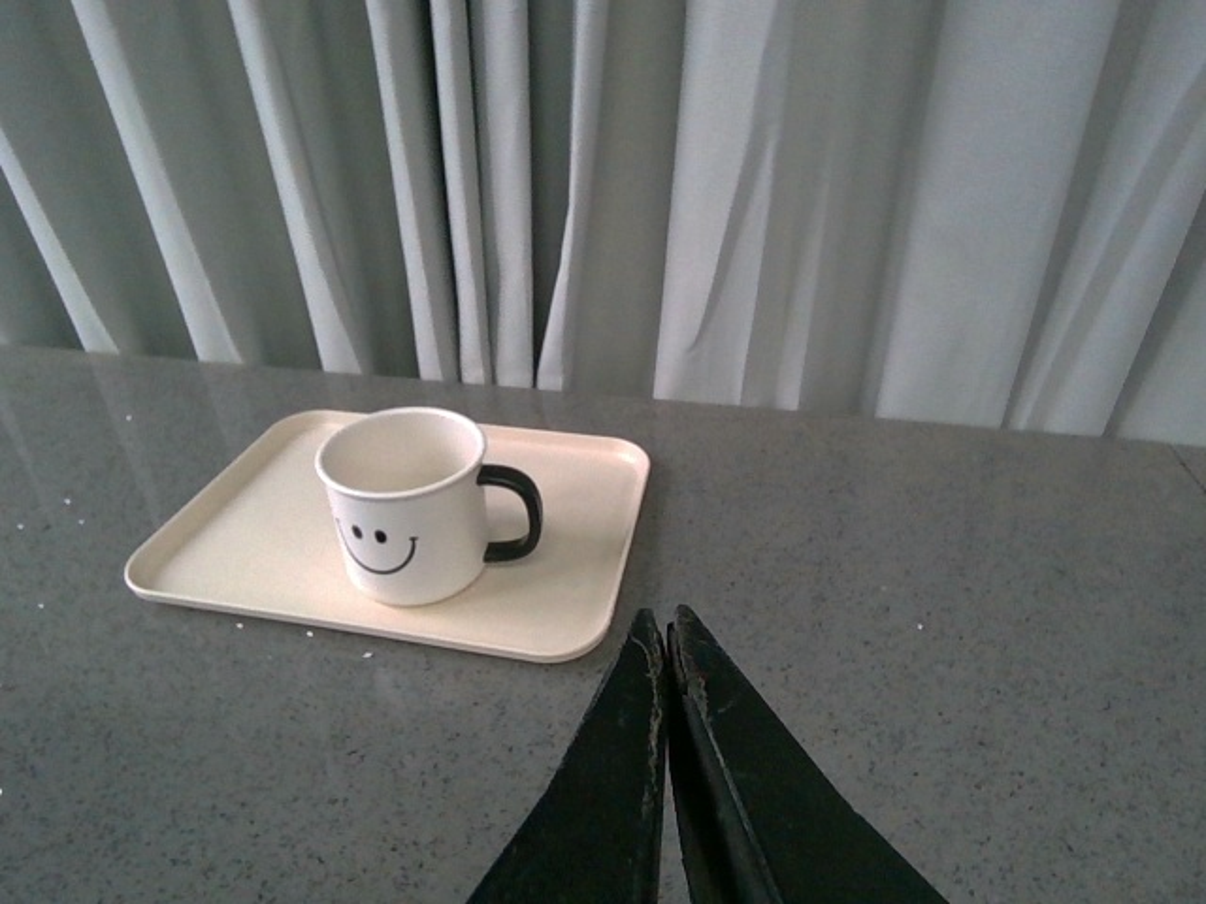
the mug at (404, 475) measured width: 108 millimetres.
